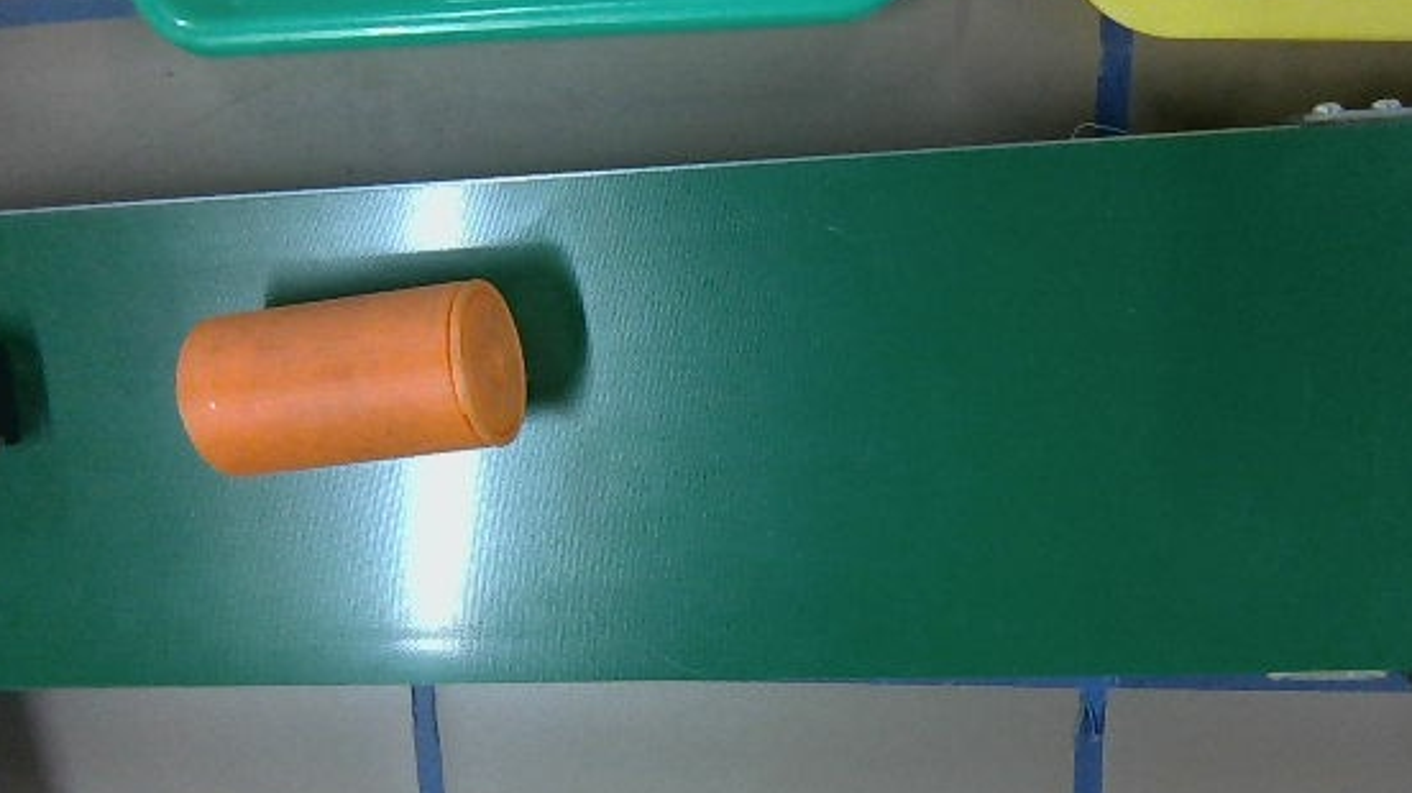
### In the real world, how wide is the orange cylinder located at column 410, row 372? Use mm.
Measured across, the orange cylinder located at column 410, row 372 comes to 43 mm.

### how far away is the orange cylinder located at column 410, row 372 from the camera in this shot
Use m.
The z-distance from the camera to the orange cylinder located at column 410, row 372 is 0.308 m.

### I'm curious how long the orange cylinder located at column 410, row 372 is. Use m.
End to end, the orange cylinder located at column 410, row 372 spans about 0.090 m.

